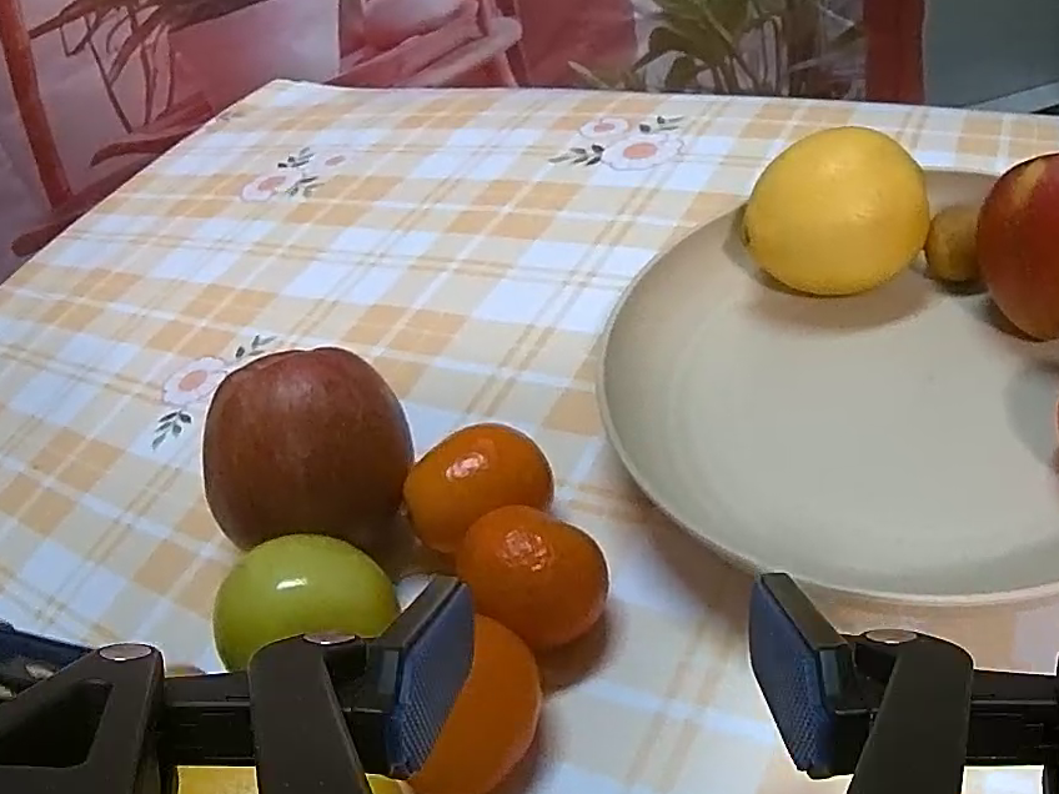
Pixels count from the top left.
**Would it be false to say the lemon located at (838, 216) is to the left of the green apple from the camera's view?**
Yes

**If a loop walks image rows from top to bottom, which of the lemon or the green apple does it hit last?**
The green apple

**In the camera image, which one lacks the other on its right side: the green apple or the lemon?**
The lemon

